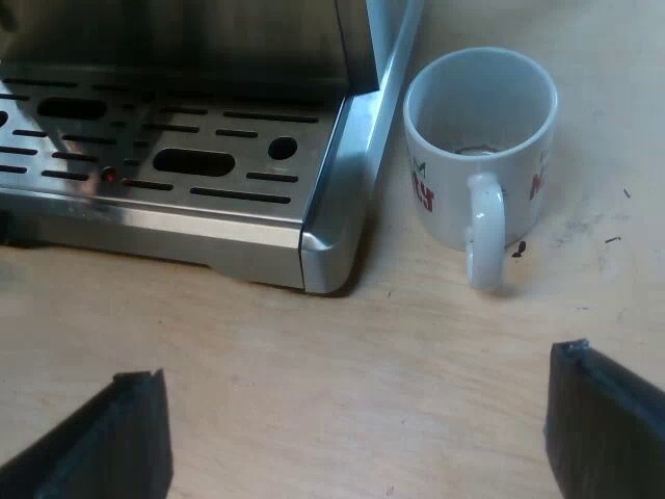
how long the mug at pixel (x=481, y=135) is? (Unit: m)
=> Approx. 0.122 metres.
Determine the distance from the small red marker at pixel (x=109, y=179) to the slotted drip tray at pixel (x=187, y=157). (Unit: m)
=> Approx. 0.052 metres.
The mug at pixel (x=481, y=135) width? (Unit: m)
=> Approx. 0.082 metres.
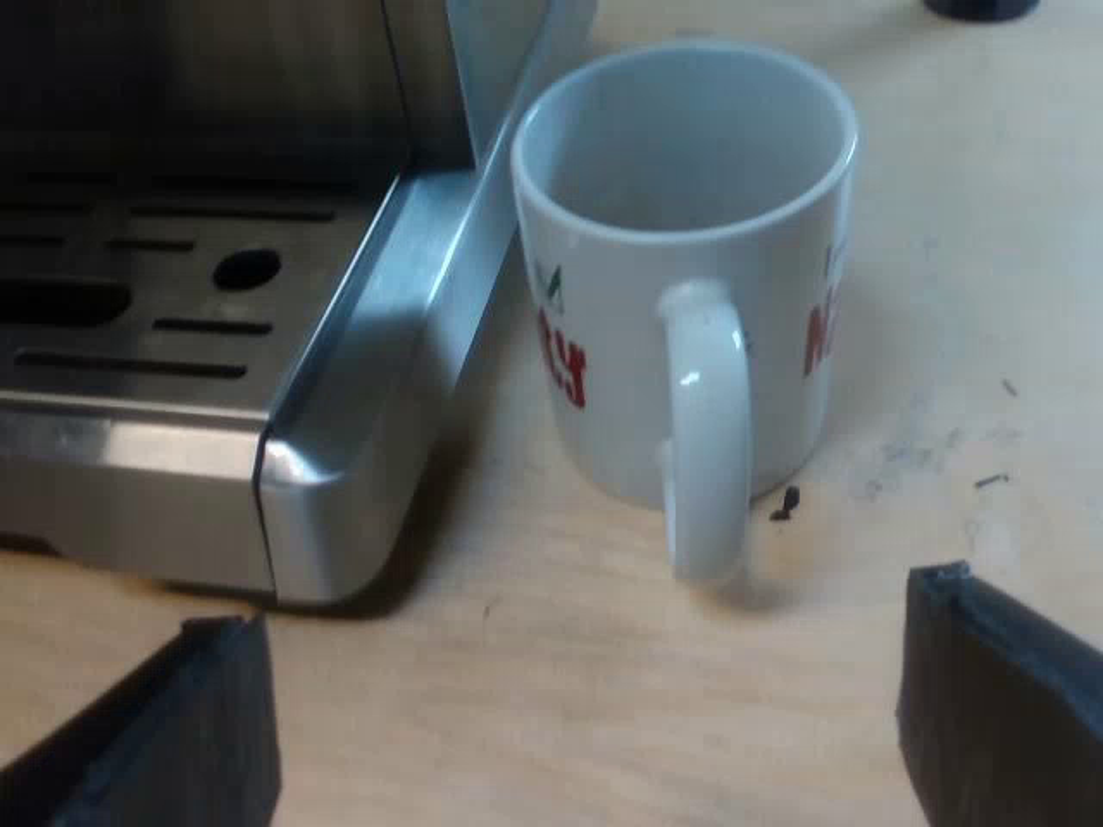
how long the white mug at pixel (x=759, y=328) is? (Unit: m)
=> Approx. 0.124 metres.
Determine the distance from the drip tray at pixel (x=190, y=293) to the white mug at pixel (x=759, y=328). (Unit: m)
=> Approx. 0.155 metres.
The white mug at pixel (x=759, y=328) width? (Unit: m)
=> Approx. 0.076 metres.
